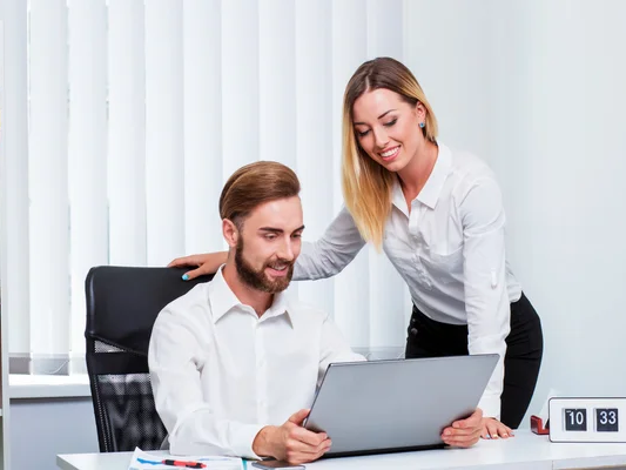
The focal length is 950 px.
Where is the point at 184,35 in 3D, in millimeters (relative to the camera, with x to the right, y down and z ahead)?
(-395, -615, 2943)

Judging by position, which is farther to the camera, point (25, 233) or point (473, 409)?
point (25, 233)

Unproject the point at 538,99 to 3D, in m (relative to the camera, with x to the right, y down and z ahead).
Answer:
(0.74, -0.44, 3.12)

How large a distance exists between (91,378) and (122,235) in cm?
89

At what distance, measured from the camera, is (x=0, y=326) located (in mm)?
2529

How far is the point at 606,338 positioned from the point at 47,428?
1672 millimetres

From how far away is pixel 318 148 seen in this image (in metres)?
3.08

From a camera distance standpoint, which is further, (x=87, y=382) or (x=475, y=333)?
(x=87, y=382)

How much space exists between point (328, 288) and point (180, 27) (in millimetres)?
939

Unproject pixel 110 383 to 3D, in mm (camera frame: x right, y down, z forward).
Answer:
(-427, 314, 2014)

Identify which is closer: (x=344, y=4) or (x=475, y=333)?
(x=475, y=333)

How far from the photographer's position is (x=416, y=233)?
85.6 inches

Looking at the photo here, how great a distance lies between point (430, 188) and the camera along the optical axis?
2.13 m

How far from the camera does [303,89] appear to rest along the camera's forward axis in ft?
10.1

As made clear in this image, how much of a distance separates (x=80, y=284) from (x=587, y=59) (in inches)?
65.7

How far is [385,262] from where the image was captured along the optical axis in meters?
3.15

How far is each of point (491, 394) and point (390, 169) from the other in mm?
530

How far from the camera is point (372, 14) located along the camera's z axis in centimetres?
316

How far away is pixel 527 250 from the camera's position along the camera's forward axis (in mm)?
3140

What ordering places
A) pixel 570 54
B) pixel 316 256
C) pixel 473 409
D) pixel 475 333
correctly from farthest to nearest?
pixel 570 54 → pixel 316 256 → pixel 475 333 → pixel 473 409

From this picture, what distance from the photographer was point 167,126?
9.47ft

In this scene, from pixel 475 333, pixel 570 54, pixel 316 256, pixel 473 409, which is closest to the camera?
pixel 473 409

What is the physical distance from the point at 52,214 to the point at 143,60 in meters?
0.54
